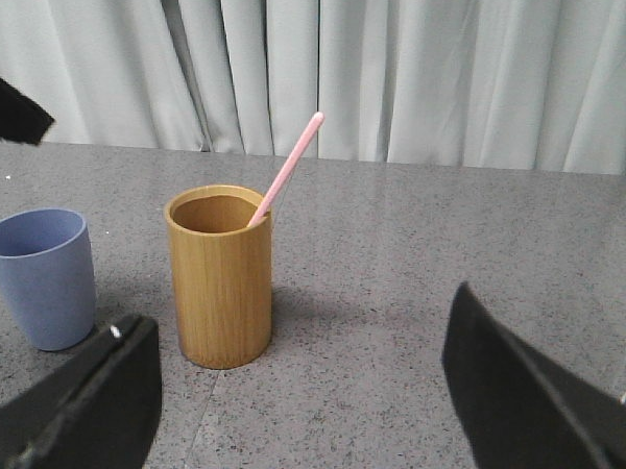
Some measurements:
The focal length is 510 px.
left or right to line up w/ the blue cup?
Answer: left
What's the distance between the gripper's fingertips and the bamboo cylinder?
Answer: 25.9 centimeters
Ignoring left-right and up-down, how far ahead of the fingers along the tool axis is the blue cup?
Answer: 25.7 centimeters
